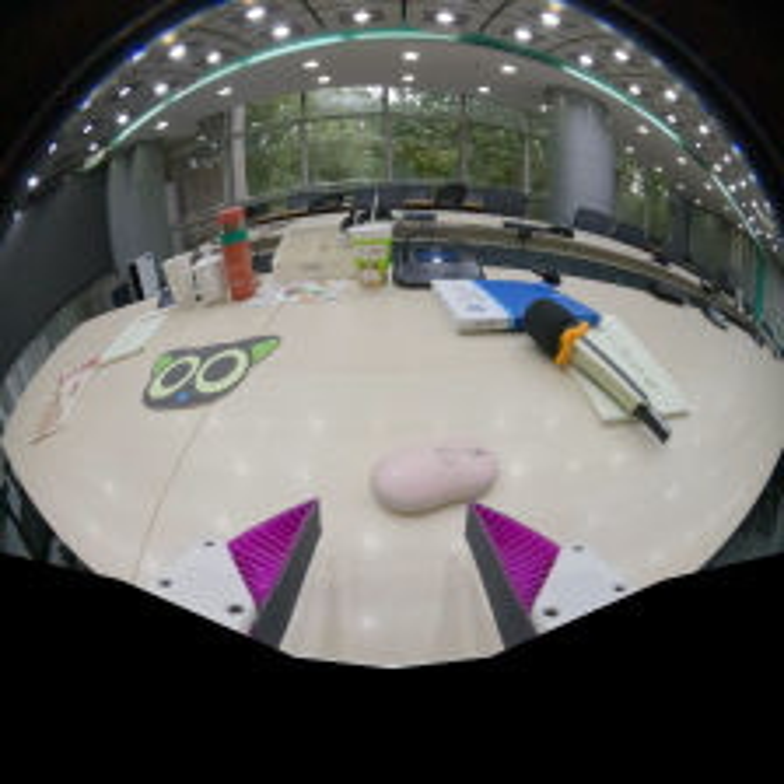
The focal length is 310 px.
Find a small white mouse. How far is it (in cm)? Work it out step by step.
Pixel: (428, 474)
Edge pixels: (427, 445), (441, 503)
Apparent size = sqrt((441 - 427)^2 + (503 - 445)^2) = 60 px
Actual size ≈ 4.7 cm
Depth = focal length * actual size / apparent size = 310 * 4.7 / 60 = 24.3 cm
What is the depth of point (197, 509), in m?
0.220
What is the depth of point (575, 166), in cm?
239.5
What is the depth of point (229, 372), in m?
0.388
